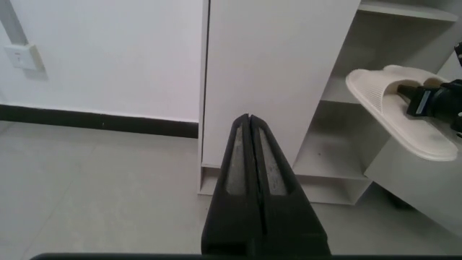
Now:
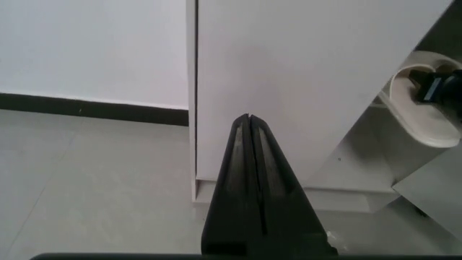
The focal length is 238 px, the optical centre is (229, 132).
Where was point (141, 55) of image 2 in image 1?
[158, 76]
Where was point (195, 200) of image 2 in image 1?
[199, 191]
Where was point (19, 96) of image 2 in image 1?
[55, 112]
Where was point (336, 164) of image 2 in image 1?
[314, 156]
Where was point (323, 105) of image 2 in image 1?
[293, 95]
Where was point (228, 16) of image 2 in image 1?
[229, 34]
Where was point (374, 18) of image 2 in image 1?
[314, 34]
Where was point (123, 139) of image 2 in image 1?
[138, 146]
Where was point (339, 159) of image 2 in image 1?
[319, 154]
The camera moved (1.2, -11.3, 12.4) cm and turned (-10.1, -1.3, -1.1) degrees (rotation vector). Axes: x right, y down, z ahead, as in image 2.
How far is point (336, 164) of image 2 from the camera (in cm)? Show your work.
Match in image 1: (314, 156)
Lens distortion: small
Without the rotation = (314, 156) rotated by (10.1, 1.3, 1.1) degrees = (320, 116)
Parallax in y = 116 − 164 = -48 px
Pixels from centre = 116 − 132 = -16 px
Depth = (focal length × move down − pixels from centre × move ahead) ÷ parallax = (238 × (-11.3) − (-16) × 12.4) ÷ (-48) = (-2689.4 − (-198.4)) ÷ (-48) = -2491 ÷ (-48) = 51.9 cm
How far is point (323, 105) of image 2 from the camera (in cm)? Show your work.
Match in image 1: (293, 95)
Lens distortion: small
Without the rotation = (293, 95) rotated by (10.1, 1.3, 1.1) degrees = (303, 51)
Parallax in y = 51 − 105 = -54 px
Pixels from centre = 51 − 132 = -81 px
Depth = (focal length × move down − pixels from centre × move ahead) ÷ parallax = (238 × (-11.3) − (-81) × 12.4) ÷ (-54) = (-2689.4 − (-1004.4)) ÷ (-54) = -1685 ÷ (-54) = 31.2 cm
